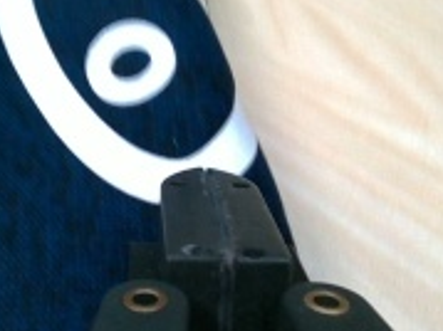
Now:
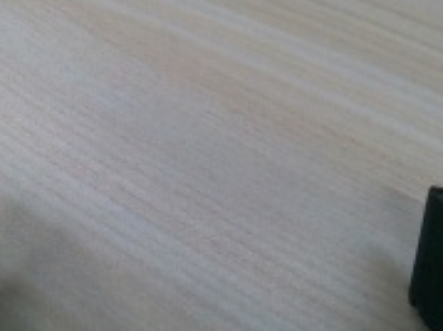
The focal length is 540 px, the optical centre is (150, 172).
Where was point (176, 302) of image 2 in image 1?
out of view
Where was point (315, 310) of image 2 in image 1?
out of view
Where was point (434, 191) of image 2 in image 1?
on the gripper
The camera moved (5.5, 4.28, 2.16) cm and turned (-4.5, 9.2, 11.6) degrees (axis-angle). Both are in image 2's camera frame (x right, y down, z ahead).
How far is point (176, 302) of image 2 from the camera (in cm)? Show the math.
Same point in image 1: out of view, so can't triangulate
Depth by eye ≈ 10.4 cm
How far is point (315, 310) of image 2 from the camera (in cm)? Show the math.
Same point in image 1: out of view, so can't triangulate
Depth by eye ≈ 10.3 cm
